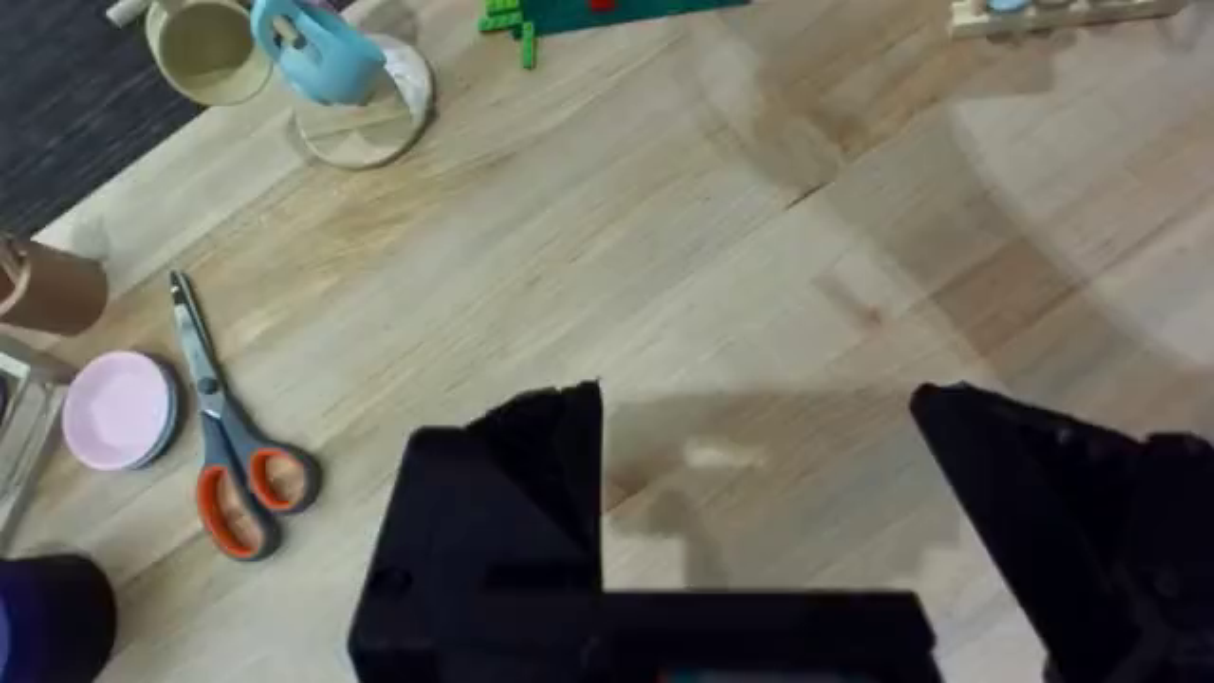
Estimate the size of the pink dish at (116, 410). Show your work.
Real size ≈ 7.9 cm
Edge pixels: (123, 351), (123, 469)
Size in pixels = 469 - 351 = 118 px
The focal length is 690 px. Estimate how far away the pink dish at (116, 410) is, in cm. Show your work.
Distance = focal length × real size / size in pixels = 690 × 7.9 / 118 = 46.2 cm
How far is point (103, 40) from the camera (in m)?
1.610
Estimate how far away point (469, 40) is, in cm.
48.4
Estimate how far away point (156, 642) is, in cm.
44.4
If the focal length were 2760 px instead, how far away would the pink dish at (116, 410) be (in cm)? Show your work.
Distance = focal length × real size / size in pixels = 2760 × 7.9 / 118 = 184.8 cm
